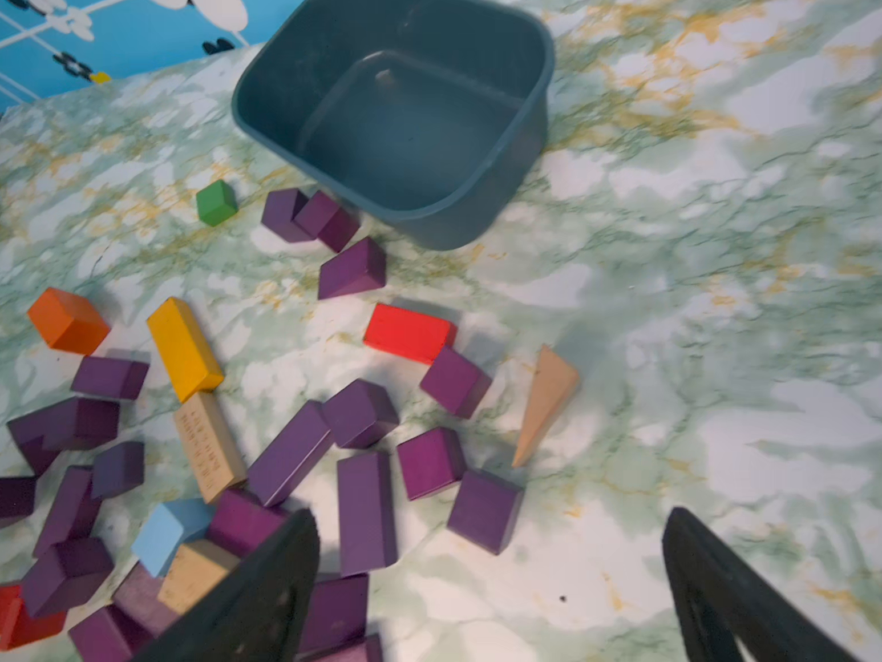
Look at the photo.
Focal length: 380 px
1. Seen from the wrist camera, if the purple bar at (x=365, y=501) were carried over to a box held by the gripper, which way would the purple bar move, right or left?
right
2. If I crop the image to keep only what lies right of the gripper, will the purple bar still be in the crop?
no
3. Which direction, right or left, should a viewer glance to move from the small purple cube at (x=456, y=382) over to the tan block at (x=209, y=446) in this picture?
left
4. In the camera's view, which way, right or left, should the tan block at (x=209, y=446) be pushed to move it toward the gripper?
right
